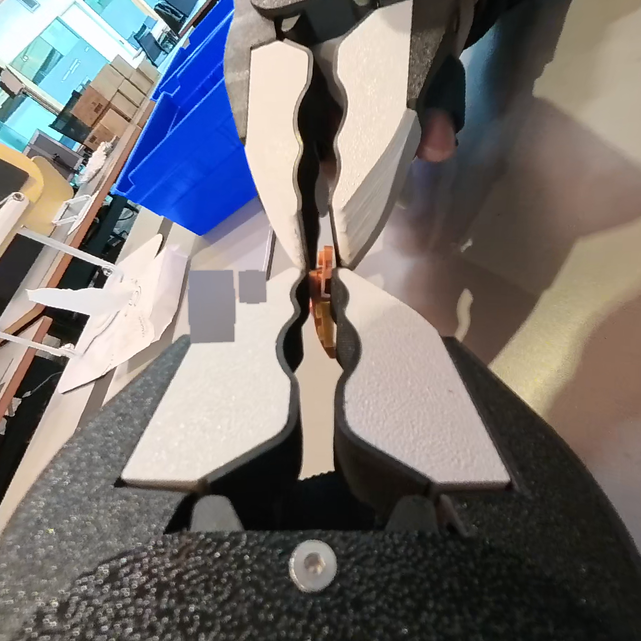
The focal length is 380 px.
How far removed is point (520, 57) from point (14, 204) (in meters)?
0.590

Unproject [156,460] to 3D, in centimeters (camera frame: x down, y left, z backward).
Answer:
(2.4, 2.8, -6.7)

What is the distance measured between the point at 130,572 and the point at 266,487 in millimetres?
27

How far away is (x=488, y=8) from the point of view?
8.67 inches

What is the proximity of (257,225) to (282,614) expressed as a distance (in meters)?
0.353

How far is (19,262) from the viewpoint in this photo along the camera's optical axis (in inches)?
81.90

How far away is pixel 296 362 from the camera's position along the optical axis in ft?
0.355

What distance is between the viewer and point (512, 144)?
0.212 meters

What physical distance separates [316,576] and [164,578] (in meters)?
0.020

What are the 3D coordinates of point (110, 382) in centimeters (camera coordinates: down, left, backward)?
(6.8, 23.6, -43.7)

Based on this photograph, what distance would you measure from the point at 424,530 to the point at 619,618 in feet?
0.080

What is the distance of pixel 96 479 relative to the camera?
64 mm

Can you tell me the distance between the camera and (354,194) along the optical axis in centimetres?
12.7

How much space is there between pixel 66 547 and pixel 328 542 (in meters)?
0.037

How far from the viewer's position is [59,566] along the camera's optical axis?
0.176ft

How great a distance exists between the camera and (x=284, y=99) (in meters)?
0.142

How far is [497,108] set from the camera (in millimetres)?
232

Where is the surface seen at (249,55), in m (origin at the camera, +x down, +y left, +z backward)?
(-0.108, 0.029, -0.151)
